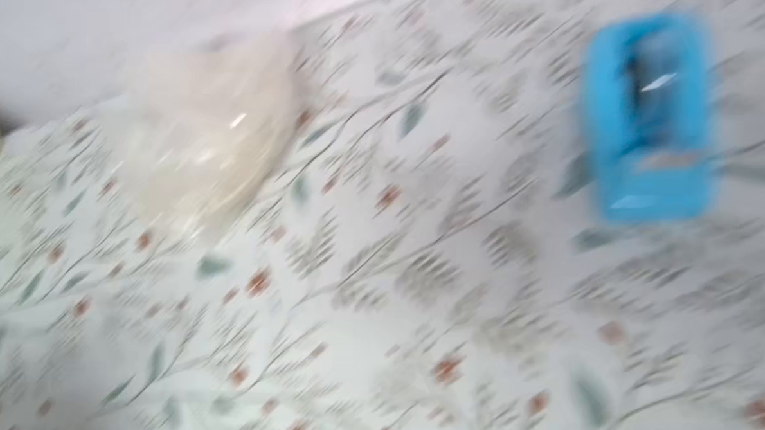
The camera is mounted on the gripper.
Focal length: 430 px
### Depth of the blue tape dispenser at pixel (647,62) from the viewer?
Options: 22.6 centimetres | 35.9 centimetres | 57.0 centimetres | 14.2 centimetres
22.6 centimetres

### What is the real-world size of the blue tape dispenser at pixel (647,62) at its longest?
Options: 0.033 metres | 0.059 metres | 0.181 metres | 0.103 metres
0.103 metres

